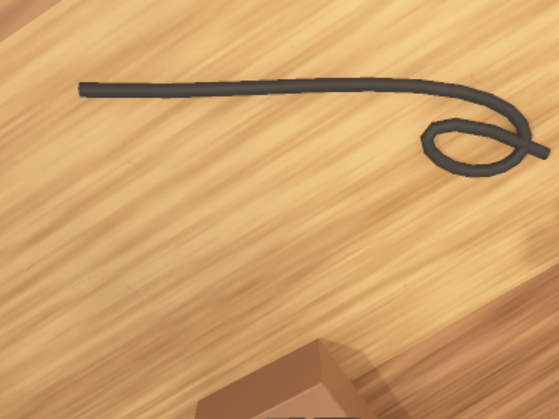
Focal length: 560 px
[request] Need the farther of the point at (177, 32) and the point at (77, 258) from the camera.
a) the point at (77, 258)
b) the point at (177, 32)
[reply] a
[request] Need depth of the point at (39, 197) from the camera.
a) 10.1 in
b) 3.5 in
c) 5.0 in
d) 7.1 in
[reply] a
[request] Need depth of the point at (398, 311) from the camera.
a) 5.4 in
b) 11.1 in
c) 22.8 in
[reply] b
